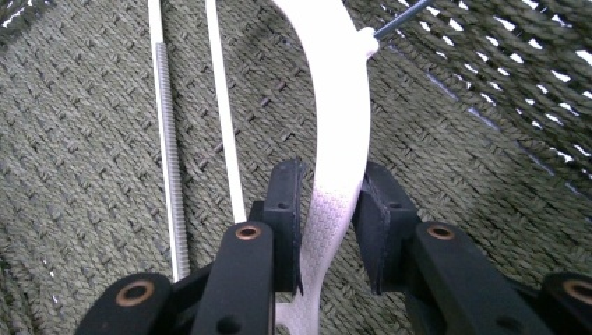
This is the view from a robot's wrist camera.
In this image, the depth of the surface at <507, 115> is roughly 14.4 cm.
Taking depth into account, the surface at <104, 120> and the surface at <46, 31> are 8.9 cm apart.
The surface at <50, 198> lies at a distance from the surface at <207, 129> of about 11.0 cm.
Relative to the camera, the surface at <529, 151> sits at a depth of 14.5 cm.
